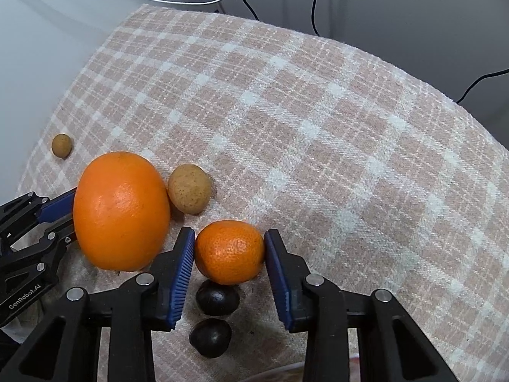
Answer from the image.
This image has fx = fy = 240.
Perspective aside, which is larger in reality, the larger brown fruit located at (188, 187) or the large orange located at (120, 209)? the large orange
Given that the large orange located at (120, 209) won't move, must the mandarin go left or right to reach it? left
The mandarin doesn't move. Which direction in the frame, up or down, does the larger brown fruit located at (188, 187) have to travel to reach it? down
Tell me the move, in the camera's own directions (left/right, up/down, forward/back), that brings the larger brown fruit located at (188, 187) to where the large orange located at (120, 209) is. In cm, please. 3.4 cm left, 1.1 cm down, 2.0 cm back
